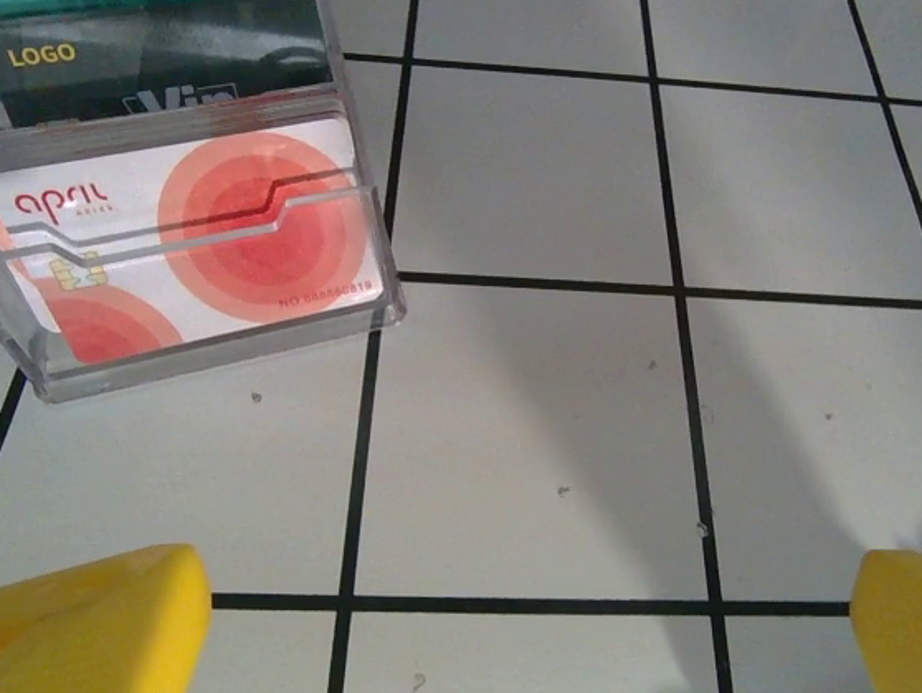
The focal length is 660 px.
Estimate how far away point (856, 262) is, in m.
0.235
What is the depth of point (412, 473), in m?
0.186
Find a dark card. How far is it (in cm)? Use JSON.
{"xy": [159, 66], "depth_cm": 17.8}
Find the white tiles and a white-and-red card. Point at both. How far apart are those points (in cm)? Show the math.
White tiles: at (524, 439), depth: about 19.4 cm
White-and-red card: at (243, 224), depth: about 17.3 cm
Gap in the image plane: about 9.6 cm
Depth gap = 19.4 - 17.3 = 2.1 cm
Distance = sqrt(gap in the image plane^2 + depth gap^2) = sqrt(9.6^2 + 2.1^2) = 9.8 cm
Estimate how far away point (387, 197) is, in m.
0.228
